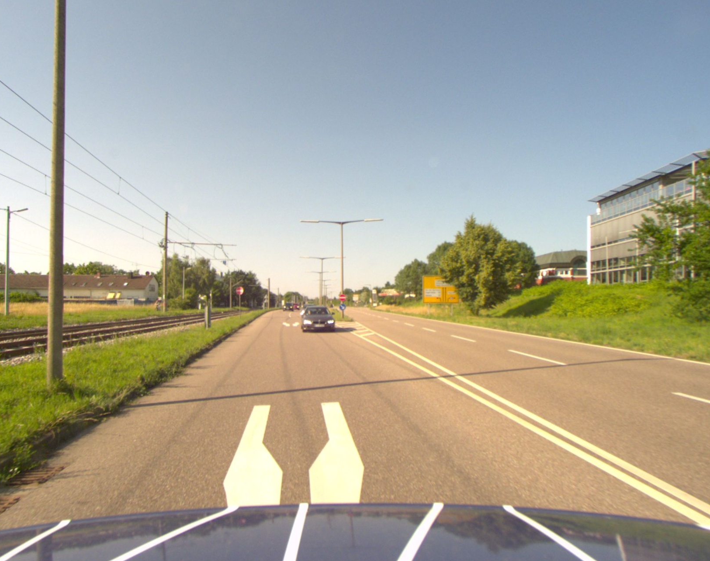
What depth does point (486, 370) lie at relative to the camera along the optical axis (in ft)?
33.2

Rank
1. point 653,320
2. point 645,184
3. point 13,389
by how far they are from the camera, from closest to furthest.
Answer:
point 13,389
point 653,320
point 645,184

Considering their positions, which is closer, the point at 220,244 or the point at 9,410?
the point at 9,410

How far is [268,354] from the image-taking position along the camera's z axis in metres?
12.8

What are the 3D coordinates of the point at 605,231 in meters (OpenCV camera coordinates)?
(33.01, -6.32, 59.00)

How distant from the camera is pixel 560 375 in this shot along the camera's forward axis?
9.53m

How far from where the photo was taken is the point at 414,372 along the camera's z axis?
386 inches

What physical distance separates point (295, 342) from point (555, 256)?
68836 mm

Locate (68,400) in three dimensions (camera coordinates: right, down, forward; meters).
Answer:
(-4.42, 1.83, 5.49)

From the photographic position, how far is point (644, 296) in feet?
117

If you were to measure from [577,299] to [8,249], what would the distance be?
4646 cm

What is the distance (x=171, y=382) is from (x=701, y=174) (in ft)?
99.8

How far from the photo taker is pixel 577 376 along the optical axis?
934 centimetres

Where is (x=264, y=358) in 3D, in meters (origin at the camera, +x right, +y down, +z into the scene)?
(-2.84, 2.43, 11.95)

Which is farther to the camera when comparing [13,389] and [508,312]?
[508,312]

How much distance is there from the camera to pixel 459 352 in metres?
14.0

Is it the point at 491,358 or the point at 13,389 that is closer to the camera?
the point at 13,389

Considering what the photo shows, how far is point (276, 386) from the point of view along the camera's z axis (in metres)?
8.02

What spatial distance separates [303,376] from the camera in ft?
29.7

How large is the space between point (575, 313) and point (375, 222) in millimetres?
18171

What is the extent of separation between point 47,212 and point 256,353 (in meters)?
8.68

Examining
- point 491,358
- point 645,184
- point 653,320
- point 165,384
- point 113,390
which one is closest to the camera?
point 113,390

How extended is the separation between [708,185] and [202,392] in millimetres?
28709
